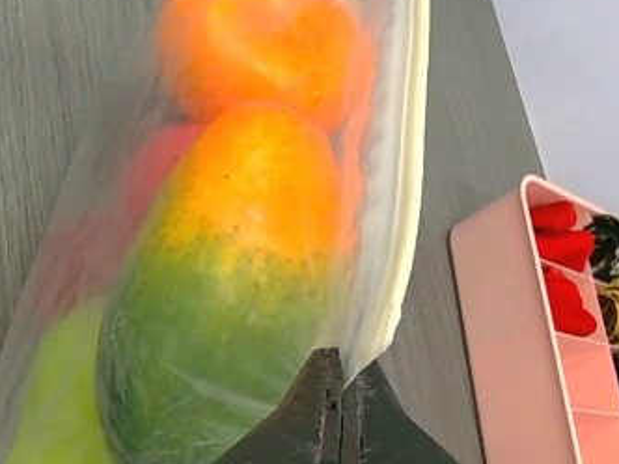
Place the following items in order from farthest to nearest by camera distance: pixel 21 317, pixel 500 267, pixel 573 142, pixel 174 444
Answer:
pixel 573 142
pixel 500 267
pixel 21 317
pixel 174 444

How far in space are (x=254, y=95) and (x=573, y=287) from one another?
400mm

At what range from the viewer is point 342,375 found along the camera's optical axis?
5.05 inches

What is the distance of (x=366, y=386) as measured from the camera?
0.392 feet

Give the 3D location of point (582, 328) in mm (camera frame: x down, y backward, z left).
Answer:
(75, -552, -213)

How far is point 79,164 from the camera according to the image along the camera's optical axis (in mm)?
390

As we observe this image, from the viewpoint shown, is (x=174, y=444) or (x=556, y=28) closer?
(x=174, y=444)

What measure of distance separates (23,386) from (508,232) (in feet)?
1.196

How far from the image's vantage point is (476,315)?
1.824ft

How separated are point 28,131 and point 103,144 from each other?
0.122 ft

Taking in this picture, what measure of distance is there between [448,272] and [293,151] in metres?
0.401

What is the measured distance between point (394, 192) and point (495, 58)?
0.707 m

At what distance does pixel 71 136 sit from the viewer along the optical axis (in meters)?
0.400

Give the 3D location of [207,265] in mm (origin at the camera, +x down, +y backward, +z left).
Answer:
(9, -191, 26)

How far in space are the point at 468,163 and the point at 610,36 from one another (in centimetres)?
22.3

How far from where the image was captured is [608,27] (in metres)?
0.744

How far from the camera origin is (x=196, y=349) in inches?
7.30

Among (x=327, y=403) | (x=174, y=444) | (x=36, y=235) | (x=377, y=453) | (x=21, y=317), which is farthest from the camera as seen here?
(x=36, y=235)

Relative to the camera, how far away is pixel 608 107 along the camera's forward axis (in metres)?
0.736

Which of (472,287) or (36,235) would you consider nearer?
(36,235)

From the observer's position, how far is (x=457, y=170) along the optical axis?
0.656 m

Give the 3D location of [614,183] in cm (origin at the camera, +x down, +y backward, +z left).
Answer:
(-4.9, -72.2, -30.8)

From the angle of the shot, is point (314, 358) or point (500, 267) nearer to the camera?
point (314, 358)
